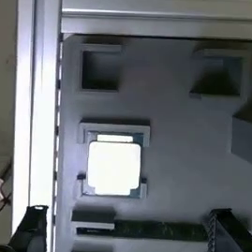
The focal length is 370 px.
Calculate the distance from the cpu at pixel (113, 168) to the fixture at pixel (187, 185). Round it. Tell me briefly. approx 6 cm
How far into the scene is the fixture at pixel (187, 185), counting from the camera? Round it. Tell me briefly. 31 cm or so.
please estimate depth for the cpu at pixel (113, 168)
Round it. Answer in a sentence. It's 29 cm away.
Guess how far pixel (168, 93) is from the lens. Round it. Tell me briefly. About 30 cm from the camera.
How far is pixel (134, 247) from me, looking through this camera? Round it. Answer in a sentence. Its depth is about 31 cm.
What depth would a depth sensor at the camera report for pixel (110, 170)? Round it. Answer in a sentence. Pixel (110, 170) sits about 29 cm away.
So how far away from us is pixel (62, 121) in this picture? Round it. Answer in a sentence. Its depth is about 30 cm.
depth from camera for pixel (126, 29)
Round it. Tell me briefly. 30 cm, roughly.
